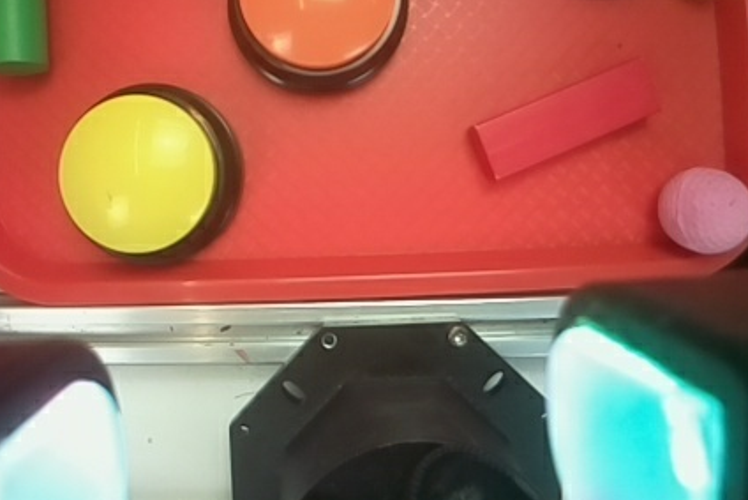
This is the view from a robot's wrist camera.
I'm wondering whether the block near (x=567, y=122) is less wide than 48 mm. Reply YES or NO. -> YES.
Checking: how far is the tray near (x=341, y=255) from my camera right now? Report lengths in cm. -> 29.3 cm.
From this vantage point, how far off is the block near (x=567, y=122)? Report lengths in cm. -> 28.4 cm.
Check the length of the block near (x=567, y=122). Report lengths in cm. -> 9.6 cm.
